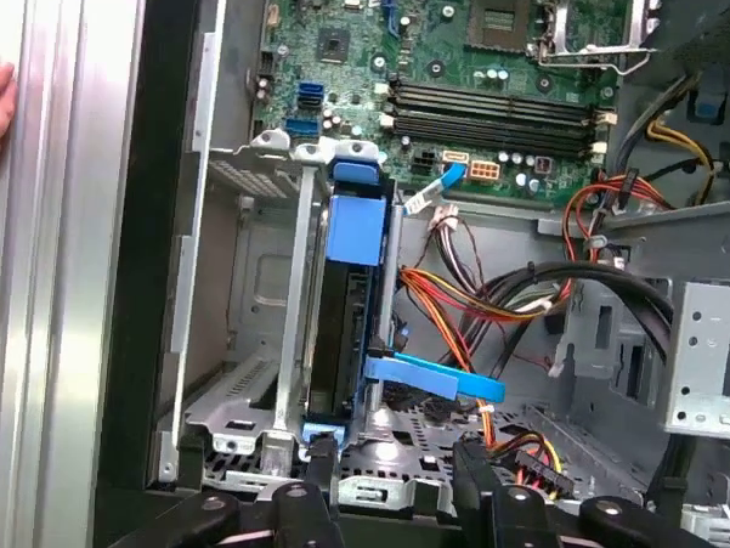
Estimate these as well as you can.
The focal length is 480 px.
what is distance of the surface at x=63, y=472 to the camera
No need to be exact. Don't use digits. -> Thirty-five centimetres
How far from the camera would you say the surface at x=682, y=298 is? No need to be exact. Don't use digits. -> Nineteen centimetres
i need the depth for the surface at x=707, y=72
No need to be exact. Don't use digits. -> Thirty-two centimetres
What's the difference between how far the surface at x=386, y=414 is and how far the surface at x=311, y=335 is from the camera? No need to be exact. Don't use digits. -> Eight centimetres
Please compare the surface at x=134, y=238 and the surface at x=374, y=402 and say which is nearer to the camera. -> The surface at x=134, y=238
